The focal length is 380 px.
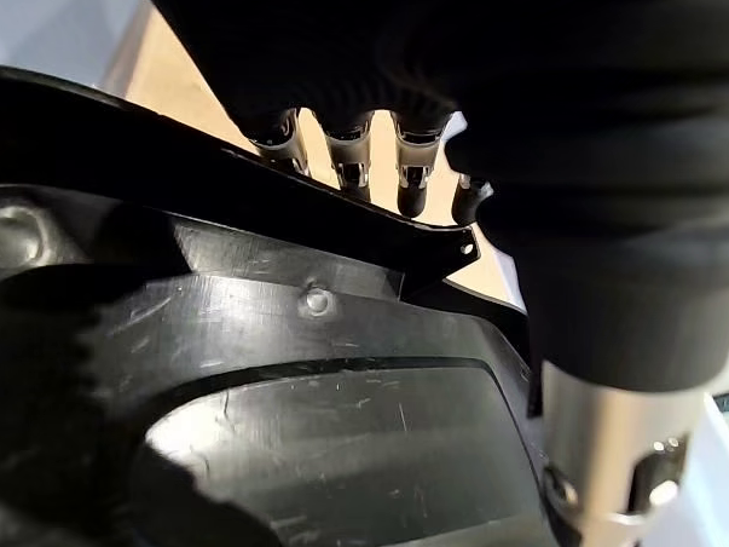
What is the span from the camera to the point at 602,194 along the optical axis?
0.051 m

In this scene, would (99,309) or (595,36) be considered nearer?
(595,36)

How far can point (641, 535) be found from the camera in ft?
0.250

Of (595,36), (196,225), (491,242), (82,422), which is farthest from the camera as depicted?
(196,225)

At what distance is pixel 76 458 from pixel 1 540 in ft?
0.070

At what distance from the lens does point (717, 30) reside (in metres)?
0.039

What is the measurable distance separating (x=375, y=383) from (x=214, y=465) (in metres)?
0.064

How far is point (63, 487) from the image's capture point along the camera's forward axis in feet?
0.312

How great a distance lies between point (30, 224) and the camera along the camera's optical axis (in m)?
0.118

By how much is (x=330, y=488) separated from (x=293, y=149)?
116 millimetres

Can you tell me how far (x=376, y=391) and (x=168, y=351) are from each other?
76 mm

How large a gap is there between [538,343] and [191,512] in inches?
4.06

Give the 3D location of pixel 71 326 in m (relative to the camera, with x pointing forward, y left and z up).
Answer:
(0.113, 0.086, -0.016)

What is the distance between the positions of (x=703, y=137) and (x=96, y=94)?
0.414 ft

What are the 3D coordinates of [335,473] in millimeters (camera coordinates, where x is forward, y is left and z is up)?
(126, 10, -69)

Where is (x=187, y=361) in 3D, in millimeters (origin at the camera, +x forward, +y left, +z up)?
(124, 57, -29)

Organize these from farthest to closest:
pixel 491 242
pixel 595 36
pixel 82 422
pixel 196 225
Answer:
pixel 196 225, pixel 82 422, pixel 491 242, pixel 595 36

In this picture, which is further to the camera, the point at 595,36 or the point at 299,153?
the point at 299,153

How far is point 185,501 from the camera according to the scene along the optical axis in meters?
0.104

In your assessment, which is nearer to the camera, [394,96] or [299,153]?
[394,96]

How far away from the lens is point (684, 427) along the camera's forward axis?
2.47 inches

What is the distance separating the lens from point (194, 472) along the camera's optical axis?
0.358 ft

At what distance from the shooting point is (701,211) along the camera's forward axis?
0.047 m
